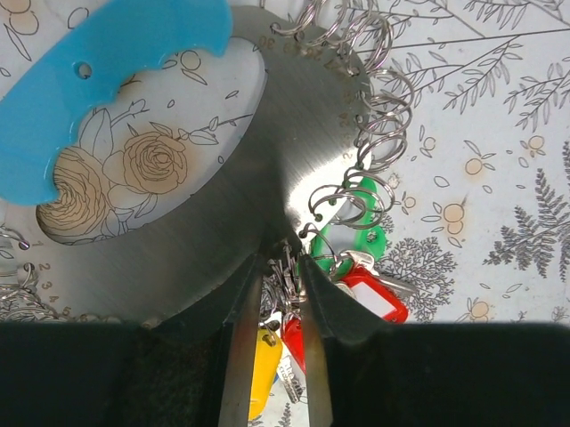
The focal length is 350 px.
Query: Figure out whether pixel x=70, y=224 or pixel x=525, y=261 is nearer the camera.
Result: Pixel x=70, y=224.
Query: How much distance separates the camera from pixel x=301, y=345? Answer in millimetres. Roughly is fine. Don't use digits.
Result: One hundred sixty-nine millimetres.
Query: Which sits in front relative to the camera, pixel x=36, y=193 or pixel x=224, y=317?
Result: Pixel x=224, y=317.
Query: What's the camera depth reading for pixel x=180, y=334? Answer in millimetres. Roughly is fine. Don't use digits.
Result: Seventy millimetres.
